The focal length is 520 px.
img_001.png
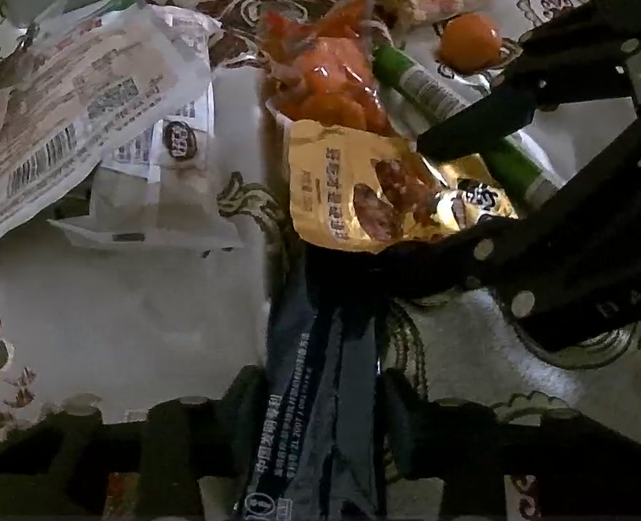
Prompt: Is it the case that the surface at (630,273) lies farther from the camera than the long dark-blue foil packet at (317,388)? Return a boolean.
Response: false

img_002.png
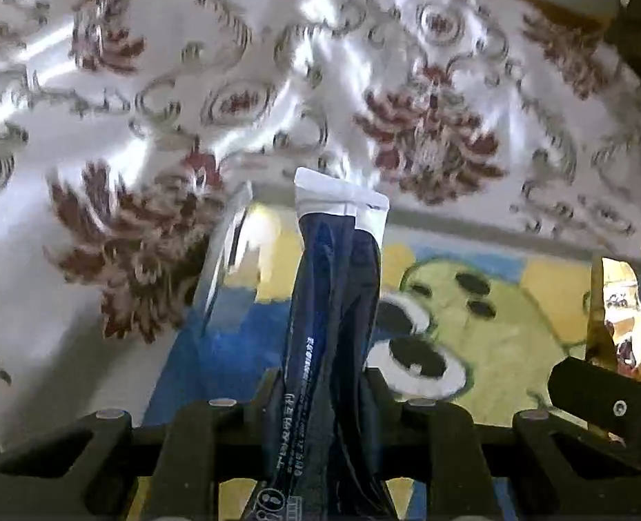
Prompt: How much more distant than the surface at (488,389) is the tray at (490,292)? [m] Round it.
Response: 0.07 meters

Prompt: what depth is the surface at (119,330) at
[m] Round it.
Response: 0.22 meters

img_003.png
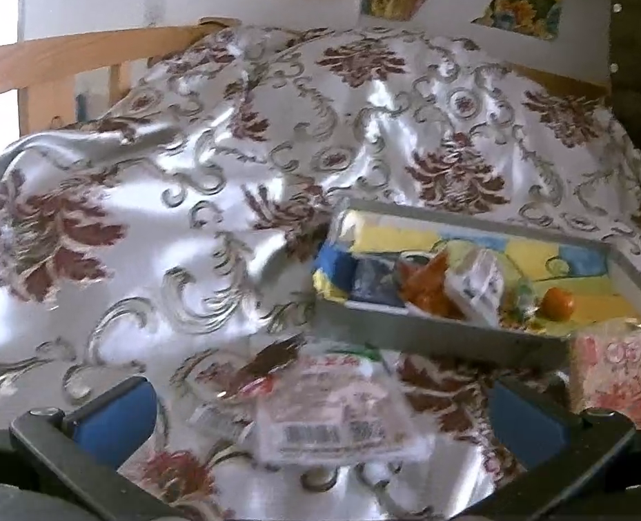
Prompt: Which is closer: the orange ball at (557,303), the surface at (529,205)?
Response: the orange ball at (557,303)

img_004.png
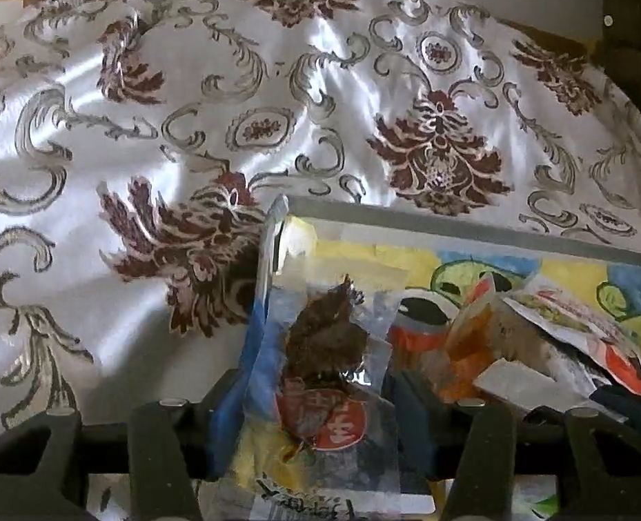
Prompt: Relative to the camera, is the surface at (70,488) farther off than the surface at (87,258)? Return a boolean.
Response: false

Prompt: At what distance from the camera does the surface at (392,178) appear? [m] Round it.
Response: 0.50 meters

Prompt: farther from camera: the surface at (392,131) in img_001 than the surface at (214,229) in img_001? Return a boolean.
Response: true

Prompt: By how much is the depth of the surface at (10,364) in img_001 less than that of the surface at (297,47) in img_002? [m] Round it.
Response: 0.33 meters

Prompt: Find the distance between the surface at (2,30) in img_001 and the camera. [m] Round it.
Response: 0.24 meters

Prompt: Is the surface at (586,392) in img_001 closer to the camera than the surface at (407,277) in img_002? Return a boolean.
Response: true

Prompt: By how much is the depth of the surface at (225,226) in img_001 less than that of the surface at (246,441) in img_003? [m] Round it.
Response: 0.10 meters

